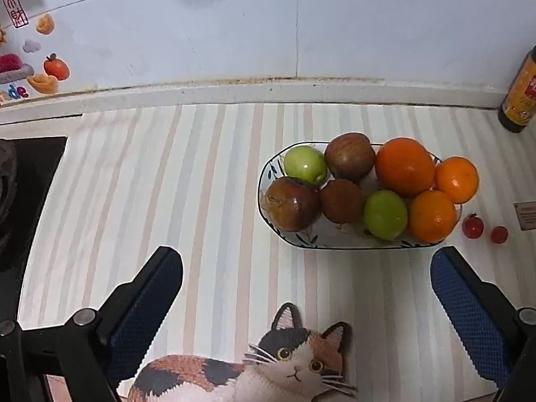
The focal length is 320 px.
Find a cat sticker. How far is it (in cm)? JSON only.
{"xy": [204, 398], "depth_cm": 27.6}
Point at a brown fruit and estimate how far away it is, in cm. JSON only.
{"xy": [350, 154], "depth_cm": 39.5}
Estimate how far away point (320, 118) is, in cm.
51.5
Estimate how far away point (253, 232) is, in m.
0.402
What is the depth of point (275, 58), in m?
0.473
